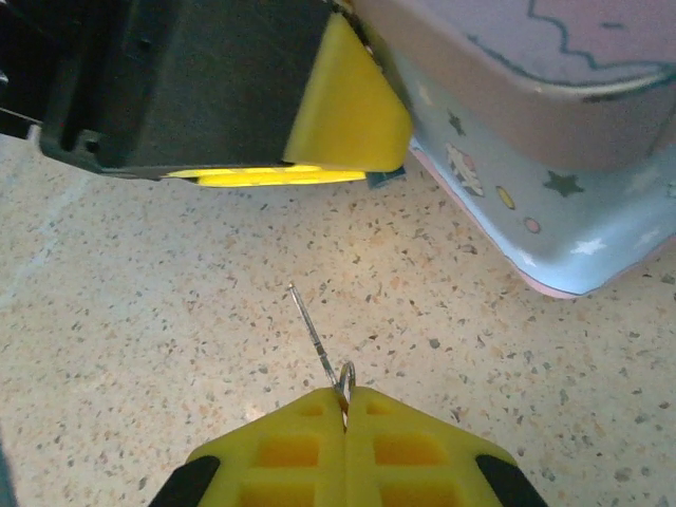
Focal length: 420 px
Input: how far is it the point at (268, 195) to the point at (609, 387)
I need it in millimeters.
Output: roughly 156 mm
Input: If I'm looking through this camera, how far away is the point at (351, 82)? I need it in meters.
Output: roughly 0.097 m
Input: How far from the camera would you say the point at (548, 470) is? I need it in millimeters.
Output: roughly 120 mm
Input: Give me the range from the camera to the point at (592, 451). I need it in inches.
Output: roughly 4.6 in
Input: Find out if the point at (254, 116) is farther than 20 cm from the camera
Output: no
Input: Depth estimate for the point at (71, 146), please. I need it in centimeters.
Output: roughly 9.4 cm
